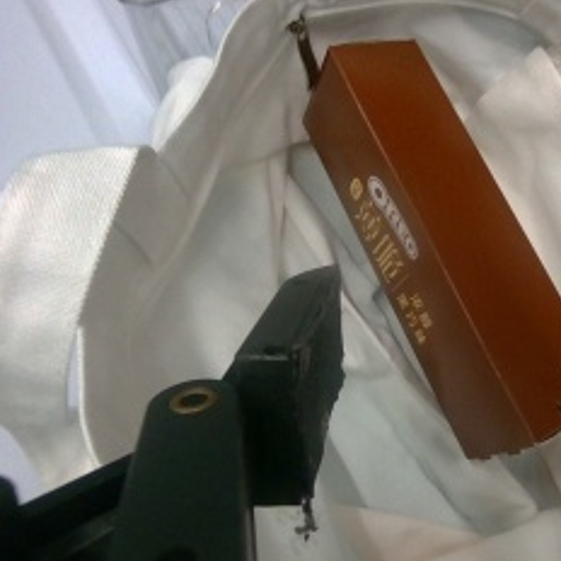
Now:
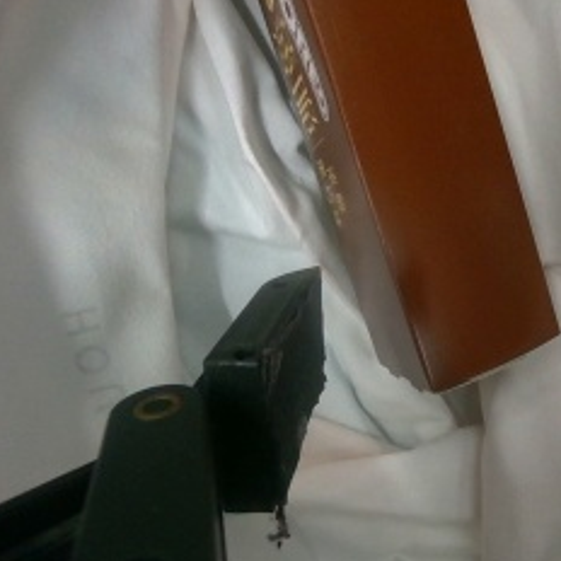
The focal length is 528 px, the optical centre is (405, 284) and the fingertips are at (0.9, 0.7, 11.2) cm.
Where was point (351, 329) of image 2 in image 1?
[435, 435]
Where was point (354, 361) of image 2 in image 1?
[441, 464]
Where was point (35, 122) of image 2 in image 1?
[201, 286]
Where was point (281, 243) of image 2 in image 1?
[369, 370]
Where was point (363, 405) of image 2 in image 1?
[458, 506]
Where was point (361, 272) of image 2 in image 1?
[441, 374]
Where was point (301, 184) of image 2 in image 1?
[382, 326]
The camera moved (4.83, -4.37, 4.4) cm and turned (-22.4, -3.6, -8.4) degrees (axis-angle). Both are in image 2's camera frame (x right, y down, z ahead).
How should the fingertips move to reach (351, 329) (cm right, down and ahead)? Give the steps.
Match in image 1: (435, 435)
Lens distortion: small
With the camera's turn undone = (435, 435) rotated by (22.4, 3.6, 8.4) degrees = (460, 230)
Shift in x = 460 − 351 = 109 px
Pixels from centre = 460 − 405 = 55 px
Depth = (focal length × move right − pixels from centre × move ahead) / shift = (528 × 4.83 − 55 × 4.4) / 109 = (2550.24 − 242) / 109 = 2308.24 / 109 = 21.2 cm
Right of the camera = (x − centre x) × depth / focal length = (351 − 405) × 21.2 / 528 = -2.2 cm
Down from the camera = (y − centre y) × depth / focal length = (329 − 284) × 21.2 / 528 = 1.8 cm
Offset = (right, down, depth) − fingertips = (-2.2, 1.8, 21.2) − (0.9, 0.7, 11.2) = (-3.1, 1.1, 10.0) cm
Between the fingers? no
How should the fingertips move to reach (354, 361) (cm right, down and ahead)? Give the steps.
Match in image 1: (441, 464)
Lens distortion: small
With the camera's turn undone = (441, 464) rotated by (22.4, 3.6, 8.4) degrees = (461, 258)
Shift in x = 461 − 354 = 107 px
Pixels from centre = 461 − 405 = 56 px
Depth = (focal length × move right − pixels from centre × move ahead) / shift = (528 × 4.83 − 56 × 4.4) / 107 = (2550.24 − 246.4) / 107 = 2303.84 / 107 = 21.5 cm
Right of the camera = (x − centre x) × depth / focal length = (354 − 405) × 21.5 / 528 = -2.1 cm
Down from the camera = (y − centre y) × depth / focal length = (361 − 284) × 21.5 / 528 = 3.1 cm
Offset = (right, down, depth) − fingertips = (-2.1, 3.1, 21.5) − (0.9, 0.7, 11.2) = (-3.0, 2.4, 10.3) cm
Between the fingers? no
